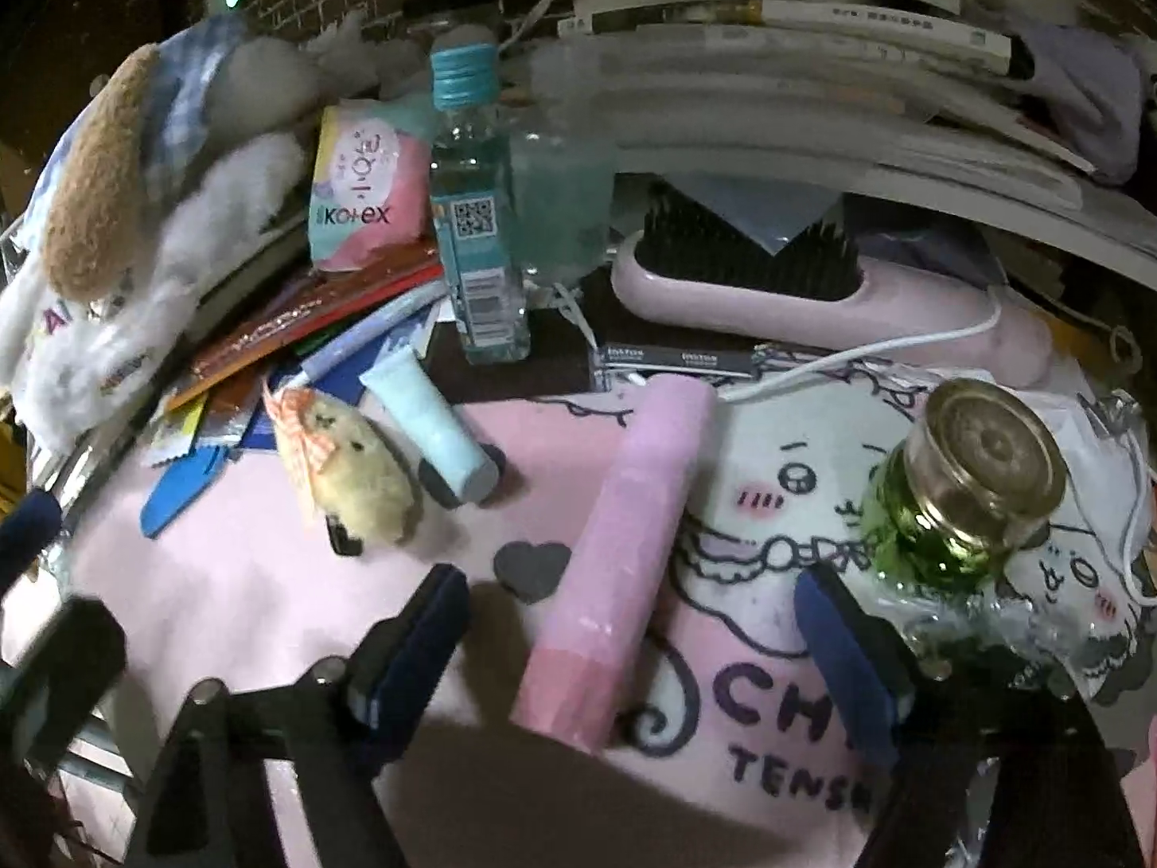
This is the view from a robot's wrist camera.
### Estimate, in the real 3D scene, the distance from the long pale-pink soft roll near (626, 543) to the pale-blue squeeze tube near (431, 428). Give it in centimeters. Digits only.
7.2

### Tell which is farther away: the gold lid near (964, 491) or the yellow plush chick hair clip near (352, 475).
yellow plush chick hair clip

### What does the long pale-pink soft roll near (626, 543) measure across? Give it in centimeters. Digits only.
2.4

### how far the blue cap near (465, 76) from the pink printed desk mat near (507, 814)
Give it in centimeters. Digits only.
19.3

